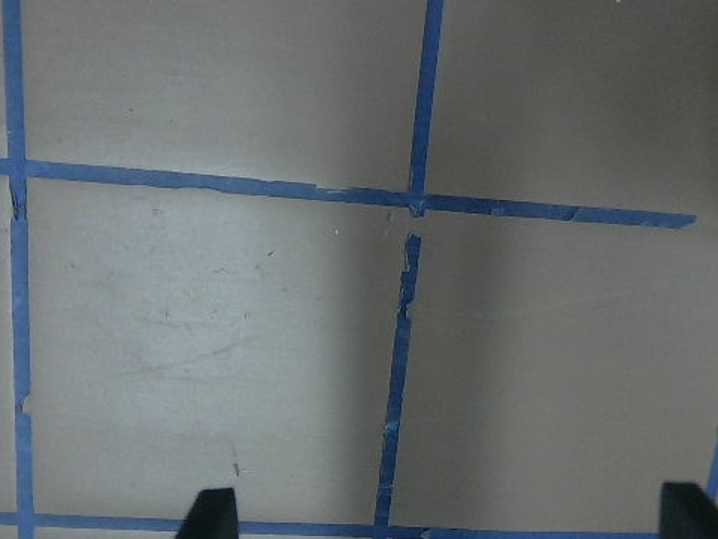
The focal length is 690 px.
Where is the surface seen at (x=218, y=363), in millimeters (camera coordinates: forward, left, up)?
(453, 90, -61)

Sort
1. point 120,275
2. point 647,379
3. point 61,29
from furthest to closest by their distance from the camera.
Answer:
point 647,379, point 120,275, point 61,29

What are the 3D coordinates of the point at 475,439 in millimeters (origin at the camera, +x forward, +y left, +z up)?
(476, -80, -117)

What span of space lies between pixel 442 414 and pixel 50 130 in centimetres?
30.3

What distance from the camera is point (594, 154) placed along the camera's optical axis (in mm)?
426

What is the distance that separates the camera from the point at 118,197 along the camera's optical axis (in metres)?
0.422

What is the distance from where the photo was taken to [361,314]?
1.470 feet

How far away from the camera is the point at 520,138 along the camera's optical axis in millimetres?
421

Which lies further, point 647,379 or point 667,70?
point 647,379

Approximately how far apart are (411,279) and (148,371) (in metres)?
0.178

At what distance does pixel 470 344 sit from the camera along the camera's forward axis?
45.7 cm

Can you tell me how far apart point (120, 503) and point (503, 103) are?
1.193ft

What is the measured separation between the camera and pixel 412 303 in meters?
0.448

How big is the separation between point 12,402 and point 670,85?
46.0 centimetres

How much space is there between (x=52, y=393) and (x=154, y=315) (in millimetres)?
85

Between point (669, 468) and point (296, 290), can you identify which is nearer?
point (296, 290)

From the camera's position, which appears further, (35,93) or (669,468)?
(669,468)

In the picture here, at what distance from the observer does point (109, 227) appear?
1.399ft

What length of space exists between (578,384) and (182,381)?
263 mm

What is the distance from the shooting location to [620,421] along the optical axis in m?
0.477

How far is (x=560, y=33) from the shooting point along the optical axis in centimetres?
40.6

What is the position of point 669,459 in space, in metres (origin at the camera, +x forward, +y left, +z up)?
(0.487, -0.221, -0.135)

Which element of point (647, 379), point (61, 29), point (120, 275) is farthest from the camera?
point (647, 379)
